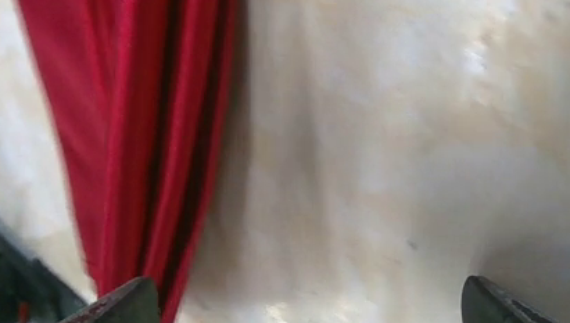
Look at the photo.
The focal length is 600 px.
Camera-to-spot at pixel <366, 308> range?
Looks like 182 millimeters.

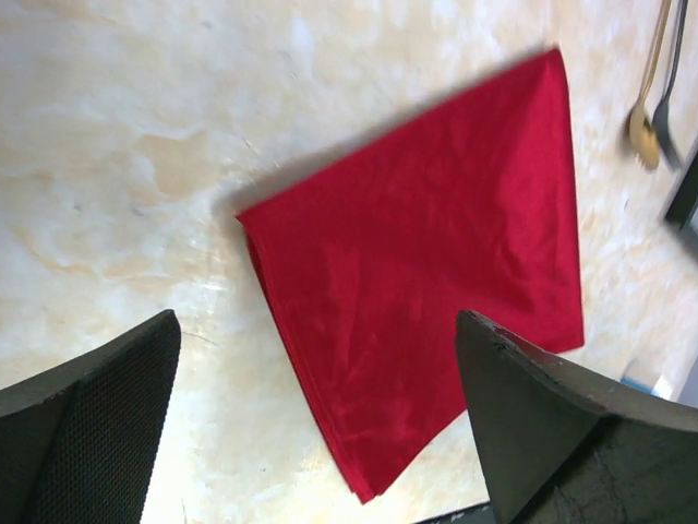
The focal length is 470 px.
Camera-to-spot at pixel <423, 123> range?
Looks like 268 millimeters.

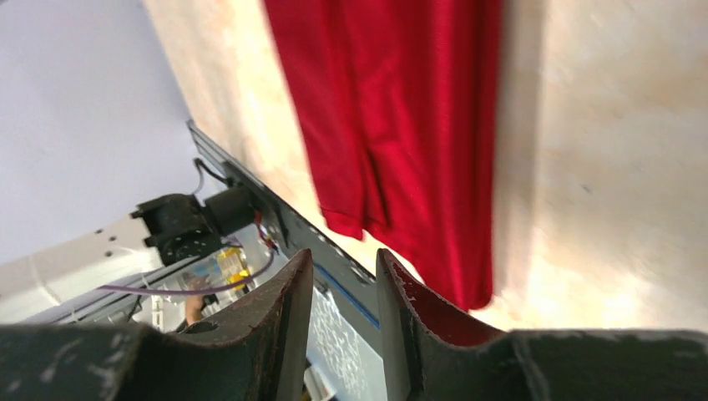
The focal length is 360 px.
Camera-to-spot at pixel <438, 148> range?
Looks like 150 millimeters.

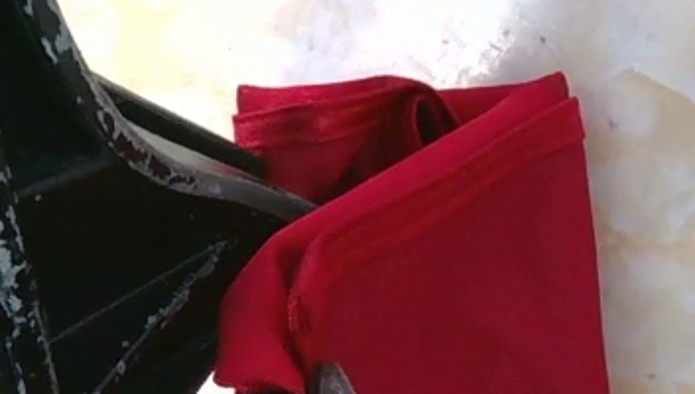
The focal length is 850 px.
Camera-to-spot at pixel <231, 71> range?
Looks like 225 millimeters.

